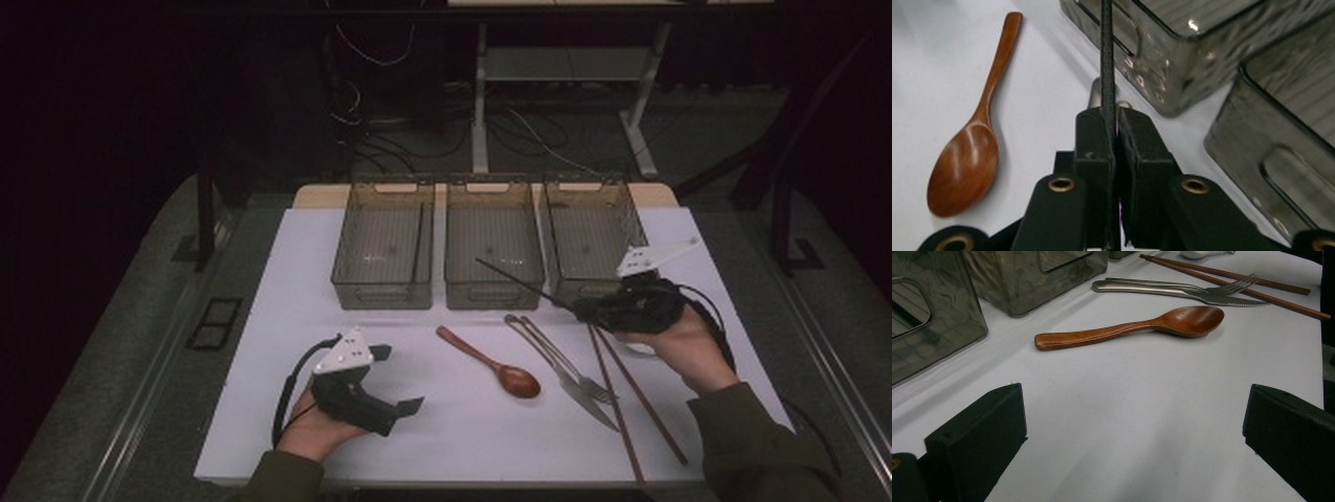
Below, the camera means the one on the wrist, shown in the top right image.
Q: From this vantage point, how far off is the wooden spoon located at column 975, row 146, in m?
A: Relative to the camera, the wooden spoon located at column 975, row 146 sits at a depth of 0.201 m.
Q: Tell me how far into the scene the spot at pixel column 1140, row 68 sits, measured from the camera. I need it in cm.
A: The estimated depth of the spot at pixel column 1140, row 68 from the camera is 21.0 cm.
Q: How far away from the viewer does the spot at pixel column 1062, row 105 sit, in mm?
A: The camera is separated from the spot at pixel column 1062, row 105 by 231 mm.
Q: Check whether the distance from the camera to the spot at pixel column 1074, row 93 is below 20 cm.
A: No
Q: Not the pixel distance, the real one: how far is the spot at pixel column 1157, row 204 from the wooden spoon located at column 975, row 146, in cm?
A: The distance separating the spot at pixel column 1157, row 204 and the wooden spoon located at column 975, row 146 is roughly 15.9 cm.
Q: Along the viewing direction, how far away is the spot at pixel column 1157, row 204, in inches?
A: Relative to the camera, the spot at pixel column 1157, row 204 sits at a depth of 3.0 in.
